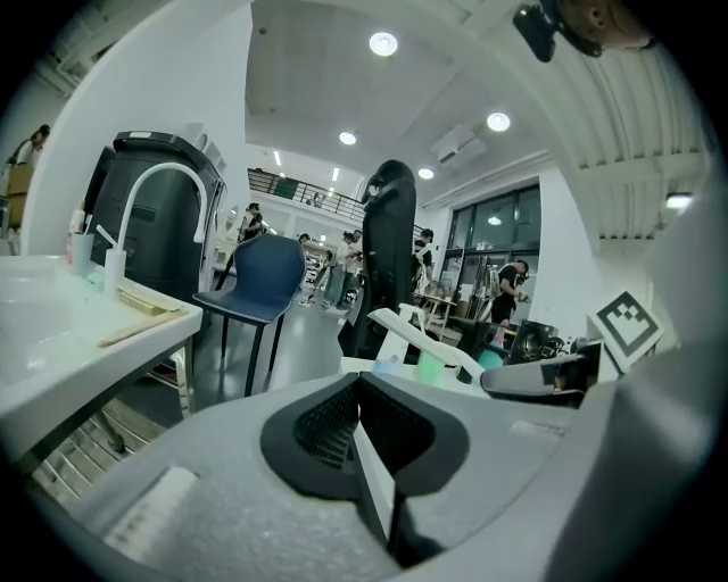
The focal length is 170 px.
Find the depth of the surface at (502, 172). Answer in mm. 3235 mm
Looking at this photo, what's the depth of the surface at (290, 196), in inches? 197.4 in
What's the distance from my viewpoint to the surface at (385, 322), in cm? 19.0 cm
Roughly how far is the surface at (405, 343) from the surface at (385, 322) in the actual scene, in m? 0.168 m
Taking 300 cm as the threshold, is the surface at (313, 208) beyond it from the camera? Yep
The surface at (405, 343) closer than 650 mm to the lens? Yep
